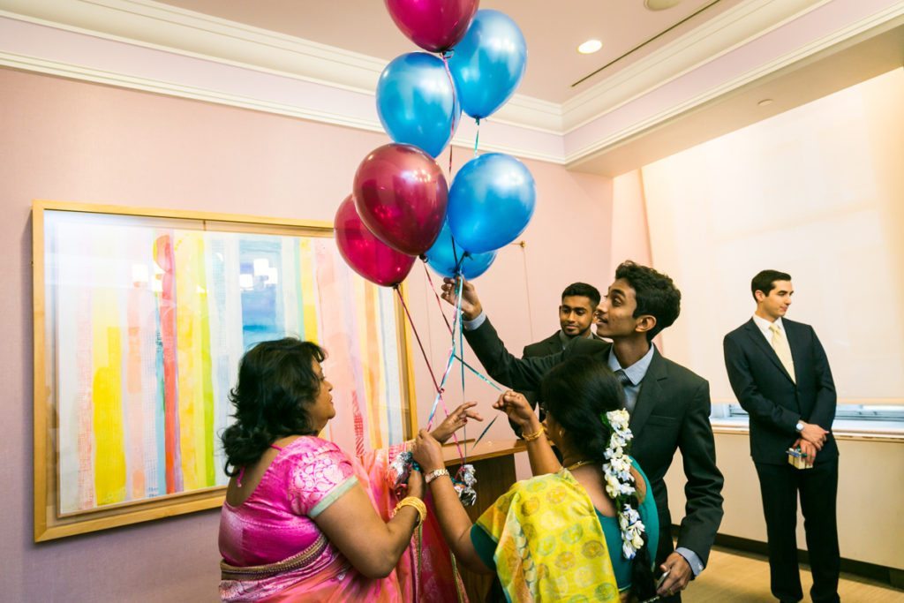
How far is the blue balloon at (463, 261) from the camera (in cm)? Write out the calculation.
Edges: (435, 241), (486, 272)
Physical span ≈ 18.1 cm
Span in the image = √((486 − 435)² + (272 − 241)²) = 60 px
Focal length ≈ 610 px
Distance from the camera = focal length × physical span ÷ span in the image = 610 × 18.1 ÷ 60 = 184.0 cm
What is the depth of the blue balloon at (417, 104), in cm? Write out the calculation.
Edges: (430, 54), (431, 157)
Physical span ≈ 29.6 cm
Span in the image = √((431 − 430)² + (157 − 54)²) = 103 px
Distance from the camera = focal length × physical span ÷ span in the image = 610 × 29.6 ÷ 103 = 175.3 cm
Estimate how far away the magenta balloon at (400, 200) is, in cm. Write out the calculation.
Edges: (399, 143), (400, 252)
Physical span ≈ 27.2 cm
Span in the image = √((400 − 399)² + (252 − 143)²) = 109 px
Distance from the camera = focal length × physical span ÷ span in the image = 610 × 27.2 ÷ 109 = 152.2 cm
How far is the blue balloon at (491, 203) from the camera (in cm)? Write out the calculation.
Edges: (490, 152), (490, 251)
Physical span ≈ 27.4 cm
Span in the image = 251 − 152 = 99 px
Distance from the camera = focal length × physical span ÷ span in the image = 610 × 27.4 ÷ 99 = 168.8 cm
